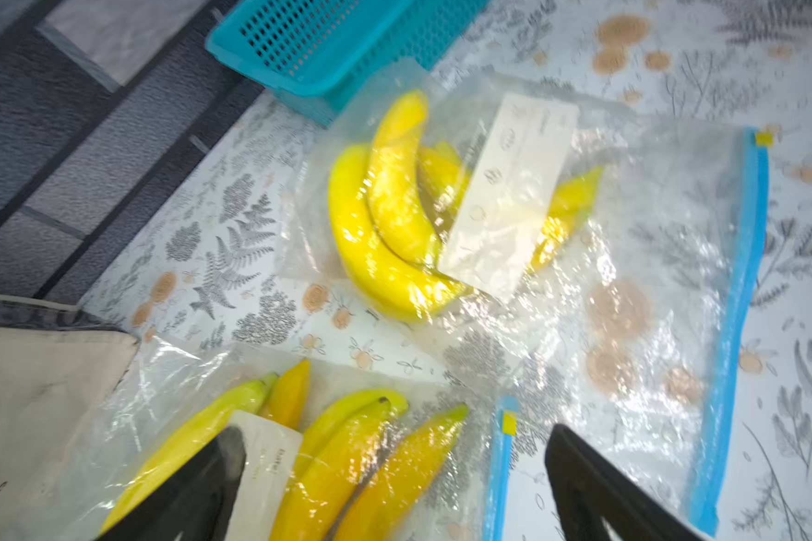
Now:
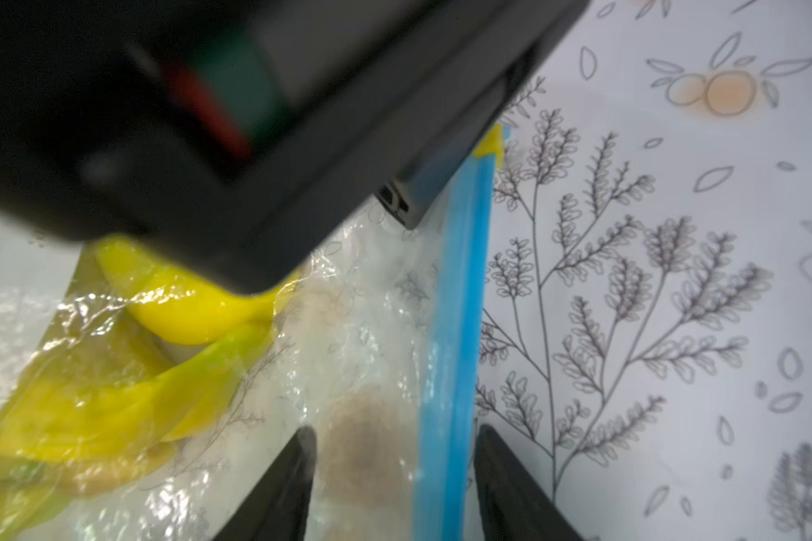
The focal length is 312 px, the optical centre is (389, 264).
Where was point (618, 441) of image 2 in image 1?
[766, 301]
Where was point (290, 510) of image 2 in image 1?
on the gripper
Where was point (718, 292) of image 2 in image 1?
[810, 247]
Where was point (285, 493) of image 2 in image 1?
on the gripper
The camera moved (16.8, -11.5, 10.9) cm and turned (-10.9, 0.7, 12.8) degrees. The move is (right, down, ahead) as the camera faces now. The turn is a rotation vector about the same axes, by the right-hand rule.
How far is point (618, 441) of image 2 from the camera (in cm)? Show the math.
In image 1: (766, 301)
Lens distortion: small, but non-square pixels can throw off triangulation
Estimated depth ≈ 8.7 cm
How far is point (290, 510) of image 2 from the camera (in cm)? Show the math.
In image 1: it moves with the camera, so can't triangulate
Estimated depth ≈ 7.6 cm
